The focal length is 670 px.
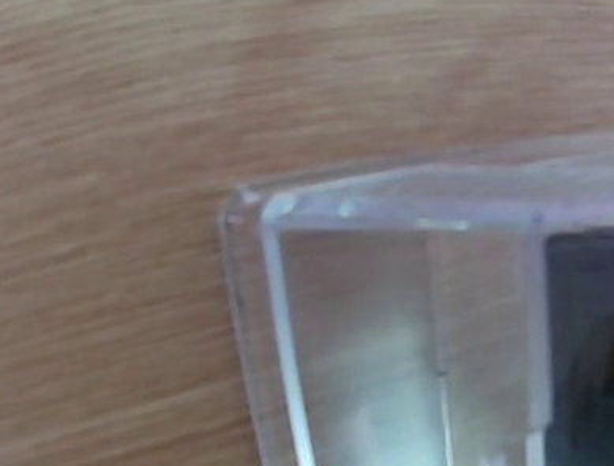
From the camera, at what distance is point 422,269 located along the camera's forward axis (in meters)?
0.11

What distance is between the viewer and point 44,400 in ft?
0.29

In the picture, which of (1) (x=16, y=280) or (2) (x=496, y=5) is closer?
(1) (x=16, y=280)

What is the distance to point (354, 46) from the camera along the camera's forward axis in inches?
3.96

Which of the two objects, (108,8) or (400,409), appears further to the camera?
(400,409)

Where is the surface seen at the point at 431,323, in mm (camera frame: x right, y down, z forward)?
(21, 15, 111)

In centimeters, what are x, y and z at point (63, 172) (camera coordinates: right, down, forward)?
(-3.3, -0.8, 8.6)

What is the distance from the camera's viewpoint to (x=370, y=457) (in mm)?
109

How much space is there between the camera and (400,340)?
109mm

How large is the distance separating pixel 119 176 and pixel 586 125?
8.7 centimetres

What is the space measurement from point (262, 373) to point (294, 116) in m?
0.04

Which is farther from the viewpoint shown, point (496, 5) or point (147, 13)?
point (496, 5)

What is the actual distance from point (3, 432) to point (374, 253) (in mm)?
64

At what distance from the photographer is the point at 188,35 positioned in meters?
0.09

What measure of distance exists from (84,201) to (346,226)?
3.9 cm

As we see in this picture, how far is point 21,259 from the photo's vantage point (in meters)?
0.08

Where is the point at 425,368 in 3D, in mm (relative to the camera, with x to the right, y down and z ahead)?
(20, 23, 112)

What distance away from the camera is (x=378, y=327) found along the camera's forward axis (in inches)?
4.21

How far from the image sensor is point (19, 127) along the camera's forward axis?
0.08 meters

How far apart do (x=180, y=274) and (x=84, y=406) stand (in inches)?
0.94

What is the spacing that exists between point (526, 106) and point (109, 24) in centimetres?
7.3
